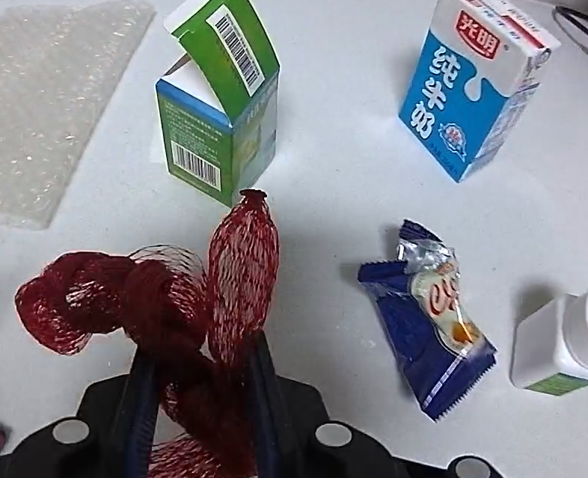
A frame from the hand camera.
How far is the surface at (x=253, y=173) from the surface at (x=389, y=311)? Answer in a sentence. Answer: The direct distance between the surface at (x=253, y=173) and the surface at (x=389, y=311) works out to 4.2 inches.
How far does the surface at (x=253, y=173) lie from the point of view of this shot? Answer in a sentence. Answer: The z-distance from the camera to the surface at (x=253, y=173) is 10.1 inches.
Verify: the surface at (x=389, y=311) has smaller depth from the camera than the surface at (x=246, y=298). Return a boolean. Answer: False
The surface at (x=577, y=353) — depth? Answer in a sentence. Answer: The distance from the camera to the surface at (x=577, y=353) is 7.1 inches.
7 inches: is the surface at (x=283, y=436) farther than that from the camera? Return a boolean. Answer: False
